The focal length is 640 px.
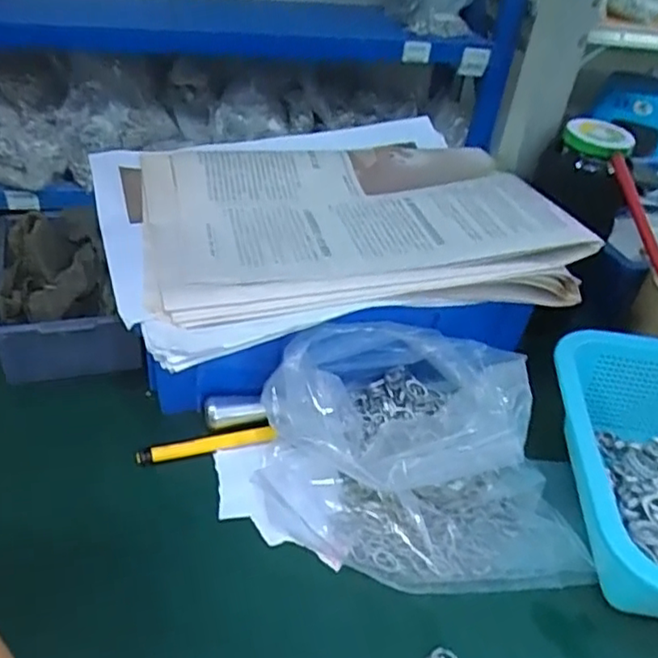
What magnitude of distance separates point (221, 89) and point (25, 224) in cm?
136.7

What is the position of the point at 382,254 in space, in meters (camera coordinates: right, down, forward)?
(0.033, -0.045, 0.392)

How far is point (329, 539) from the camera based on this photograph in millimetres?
369

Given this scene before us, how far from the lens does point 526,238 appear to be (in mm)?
400

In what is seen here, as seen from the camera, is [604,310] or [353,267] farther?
[604,310]

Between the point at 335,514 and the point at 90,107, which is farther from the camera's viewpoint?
the point at 90,107

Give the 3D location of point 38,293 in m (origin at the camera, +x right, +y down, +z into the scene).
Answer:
(-0.204, -0.025, 0.452)

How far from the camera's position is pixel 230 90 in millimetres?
1755

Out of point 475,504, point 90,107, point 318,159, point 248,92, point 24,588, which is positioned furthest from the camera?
point 90,107

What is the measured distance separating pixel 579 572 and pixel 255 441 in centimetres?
21.0

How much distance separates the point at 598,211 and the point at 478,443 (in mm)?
238

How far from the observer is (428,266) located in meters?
0.391

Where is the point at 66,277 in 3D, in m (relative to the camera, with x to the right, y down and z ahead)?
(-0.185, -0.036, 0.455)

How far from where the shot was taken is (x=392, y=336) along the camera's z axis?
415 millimetres

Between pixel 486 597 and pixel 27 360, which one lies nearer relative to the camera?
pixel 486 597

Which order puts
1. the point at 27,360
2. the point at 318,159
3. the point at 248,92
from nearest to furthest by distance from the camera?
1. the point at 27,360
2. the point at 318,159
3. the point at 248,92

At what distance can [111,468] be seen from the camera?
395 mm

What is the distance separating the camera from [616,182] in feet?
1.507

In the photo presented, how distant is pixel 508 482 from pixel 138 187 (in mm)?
344

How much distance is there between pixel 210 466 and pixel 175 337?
0.318 ft

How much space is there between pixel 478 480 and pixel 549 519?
51 mm

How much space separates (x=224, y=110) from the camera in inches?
71.74

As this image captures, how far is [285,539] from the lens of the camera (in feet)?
1.221
